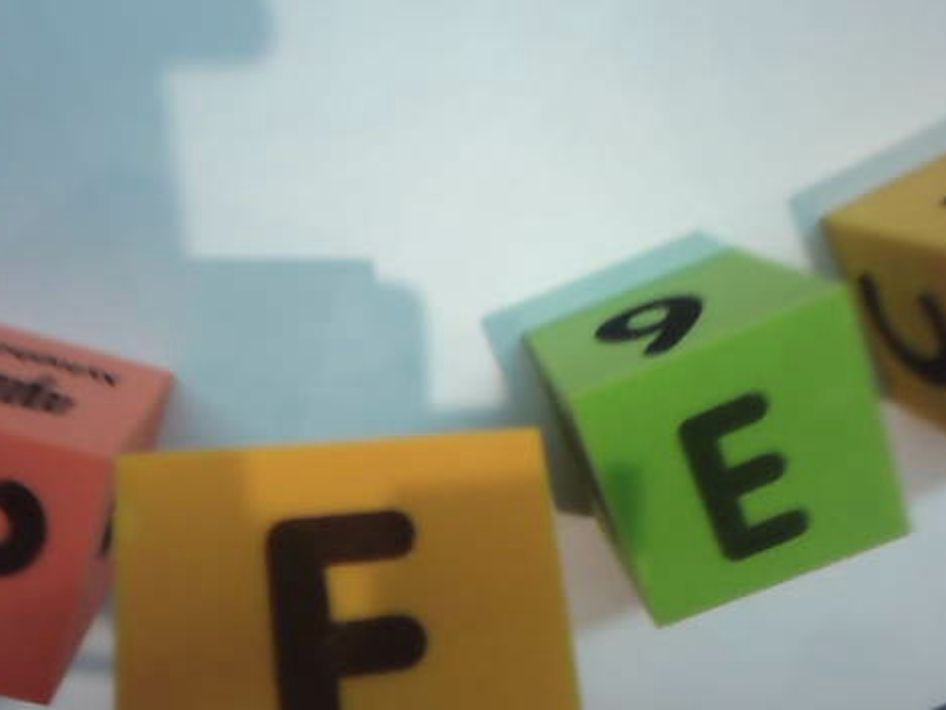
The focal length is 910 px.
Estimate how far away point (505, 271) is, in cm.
19.8
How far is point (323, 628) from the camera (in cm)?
8.8
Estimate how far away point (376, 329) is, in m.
0.200
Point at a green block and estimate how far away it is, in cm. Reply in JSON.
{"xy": [713, 388], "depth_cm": 15.7}
